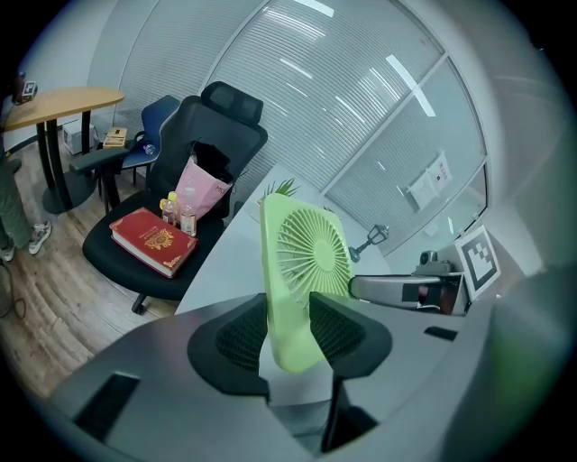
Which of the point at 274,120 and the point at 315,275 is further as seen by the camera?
the point at 274,120

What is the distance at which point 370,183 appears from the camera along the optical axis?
0.894 m

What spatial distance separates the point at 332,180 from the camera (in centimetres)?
89.7

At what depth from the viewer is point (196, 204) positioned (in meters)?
0.482

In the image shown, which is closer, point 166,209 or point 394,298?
point 394,298

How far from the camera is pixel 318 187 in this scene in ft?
3.085

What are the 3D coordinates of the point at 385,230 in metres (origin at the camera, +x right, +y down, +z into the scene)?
(0.370, 0.010, 0.443)

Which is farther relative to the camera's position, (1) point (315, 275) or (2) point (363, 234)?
(2) point (363, 234)

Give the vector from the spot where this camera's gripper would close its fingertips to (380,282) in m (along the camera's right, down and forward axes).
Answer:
(0.091, 0.004, 0.010)

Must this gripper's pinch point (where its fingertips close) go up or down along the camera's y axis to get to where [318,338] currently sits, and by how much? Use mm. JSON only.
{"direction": "down", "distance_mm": 41}

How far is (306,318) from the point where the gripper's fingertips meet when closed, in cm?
3.3

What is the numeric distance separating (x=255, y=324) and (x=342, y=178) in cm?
100.5

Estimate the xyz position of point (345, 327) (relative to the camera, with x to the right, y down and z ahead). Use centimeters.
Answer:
(3.5, 5.9, 6.7)

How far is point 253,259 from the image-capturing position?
10.11 inches

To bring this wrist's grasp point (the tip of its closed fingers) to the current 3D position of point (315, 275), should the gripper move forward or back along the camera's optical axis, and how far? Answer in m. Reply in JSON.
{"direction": "forward", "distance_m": 0.019}

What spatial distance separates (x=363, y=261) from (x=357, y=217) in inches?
23.14

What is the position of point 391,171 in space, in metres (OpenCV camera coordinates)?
(0.780, -0.416, 0.818)

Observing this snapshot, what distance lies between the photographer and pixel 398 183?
85.9 centimetres

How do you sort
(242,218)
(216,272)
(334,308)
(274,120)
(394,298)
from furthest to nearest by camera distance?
(274,120) → (242,218) → (216,272) → (394,298) → (334,308)

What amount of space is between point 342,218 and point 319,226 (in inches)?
29.87

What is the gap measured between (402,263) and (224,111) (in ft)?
7.543

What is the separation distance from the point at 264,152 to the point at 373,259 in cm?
93.9

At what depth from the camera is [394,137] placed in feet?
2.221

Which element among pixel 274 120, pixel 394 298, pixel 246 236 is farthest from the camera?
pixel 274 120

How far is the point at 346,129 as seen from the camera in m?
0.700

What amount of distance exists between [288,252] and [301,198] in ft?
1.763

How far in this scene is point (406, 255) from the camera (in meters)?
1.325
